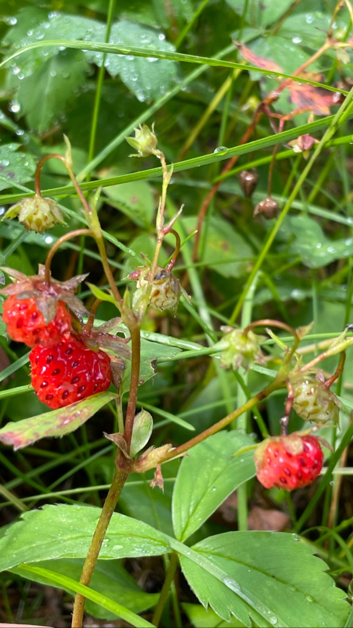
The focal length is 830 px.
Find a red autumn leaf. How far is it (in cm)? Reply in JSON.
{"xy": [299, 89], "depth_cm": 19.8}
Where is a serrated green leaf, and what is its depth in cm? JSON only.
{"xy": [95, 30], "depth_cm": 20.2}
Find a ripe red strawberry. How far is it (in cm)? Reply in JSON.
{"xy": [68, 372], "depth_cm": 11.8}
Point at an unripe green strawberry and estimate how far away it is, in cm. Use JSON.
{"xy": [36, 213], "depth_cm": 12.6}
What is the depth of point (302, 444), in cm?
11.3
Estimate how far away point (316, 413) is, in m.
0.12
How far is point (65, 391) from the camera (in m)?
0.12
